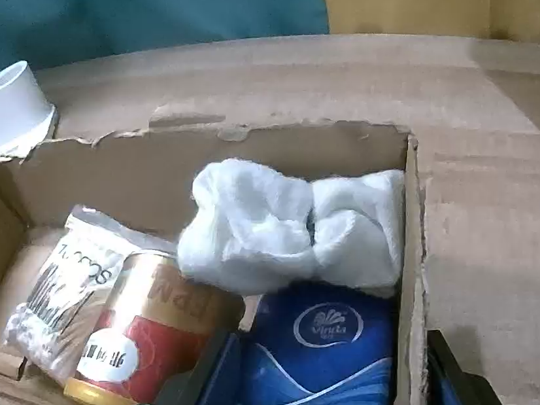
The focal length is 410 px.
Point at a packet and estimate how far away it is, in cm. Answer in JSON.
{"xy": [52, 324], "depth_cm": 14.6}
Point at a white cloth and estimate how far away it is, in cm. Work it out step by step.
Position in the image: (248, 239)
Opposite edges: (195, 216), (311, 244)
Size in the image = √((311 − 195)² + (244 − 216)²) = 119 px
Actual size ≈ 4.5 cm
Distance from the camera = focal length × actual size ÷ size in the image = 410 × 4.5 ÷ 119 = 15.5 cm
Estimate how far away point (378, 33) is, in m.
0.374
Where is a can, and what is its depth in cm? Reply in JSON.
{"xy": [157, 318], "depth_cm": 12.5}
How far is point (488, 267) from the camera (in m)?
0.189
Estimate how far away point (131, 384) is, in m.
0.110
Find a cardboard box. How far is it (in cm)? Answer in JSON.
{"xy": [4, 215], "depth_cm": 21.1}
